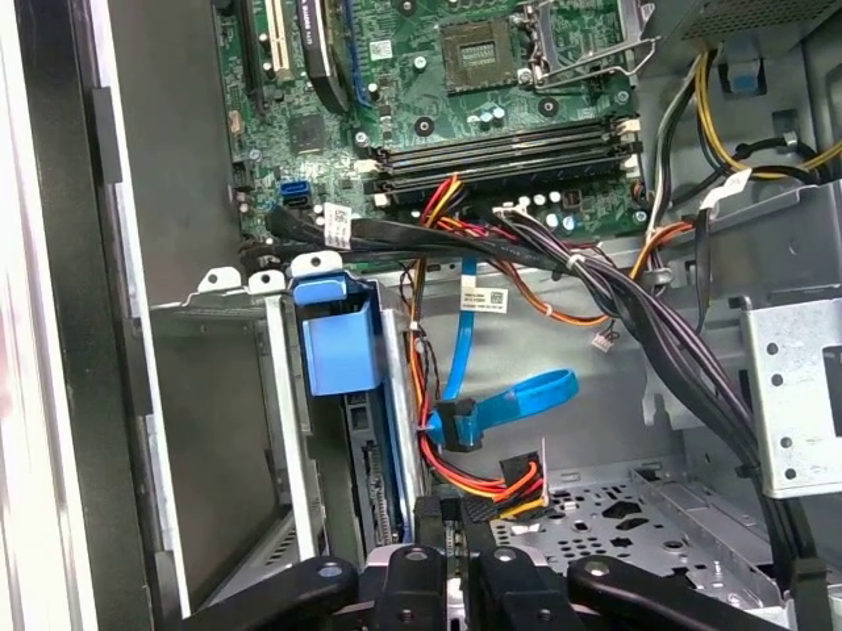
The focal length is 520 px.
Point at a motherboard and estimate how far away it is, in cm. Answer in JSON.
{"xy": [361, 101], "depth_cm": 30.5}
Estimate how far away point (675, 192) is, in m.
0.31
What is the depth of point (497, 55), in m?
0.31
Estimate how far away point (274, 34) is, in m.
0.31
